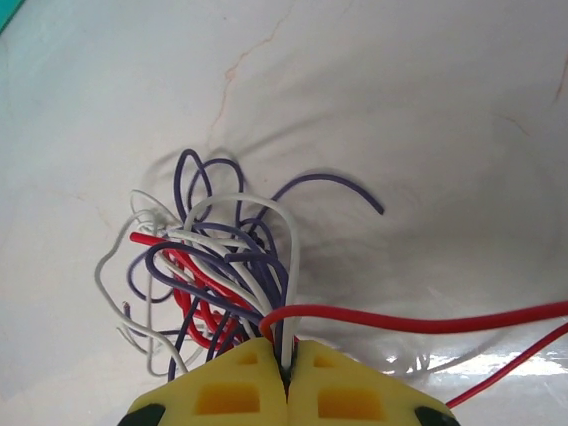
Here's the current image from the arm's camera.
Depth-wise, which is further back, point (35,44) or point (103,1)?
point (35,44)
So which is further, point (496,295) or point (5,82)?
point (5,82)
What distance is point (81,53) from the camera at?
around 18.8 centimeters
